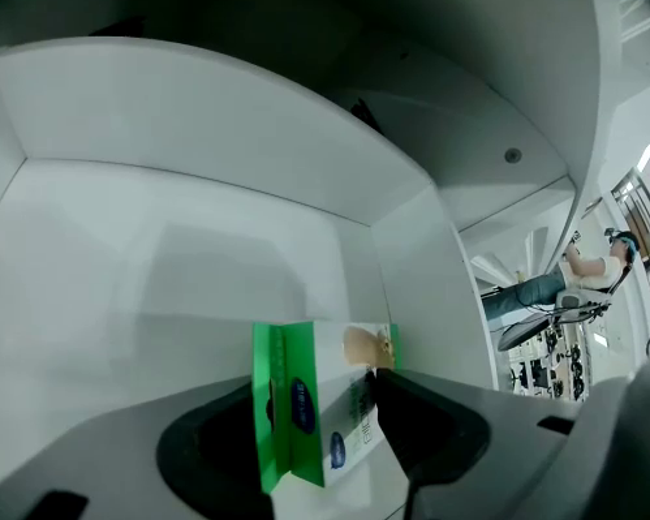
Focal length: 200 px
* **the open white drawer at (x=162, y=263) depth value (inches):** 3.5
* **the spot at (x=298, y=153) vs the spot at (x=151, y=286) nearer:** spot at (x=151, y=286)
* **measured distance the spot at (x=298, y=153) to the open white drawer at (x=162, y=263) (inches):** 4.0
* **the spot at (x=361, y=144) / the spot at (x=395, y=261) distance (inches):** 4.1
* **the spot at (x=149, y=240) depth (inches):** 3.5
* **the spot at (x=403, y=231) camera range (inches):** 6.8
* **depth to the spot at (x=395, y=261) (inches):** 6.8
